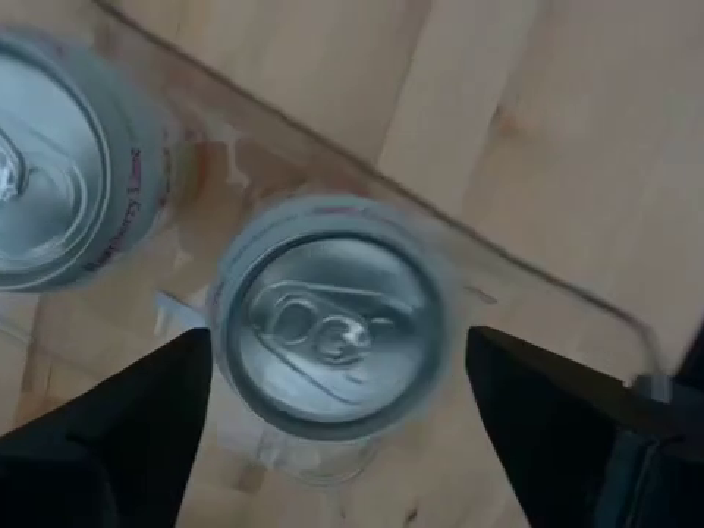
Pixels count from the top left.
Where in the image do you see a silver can, and how far from the camera (in millimetres)? If it isn't there, say "none".
(330, 319), 116mm
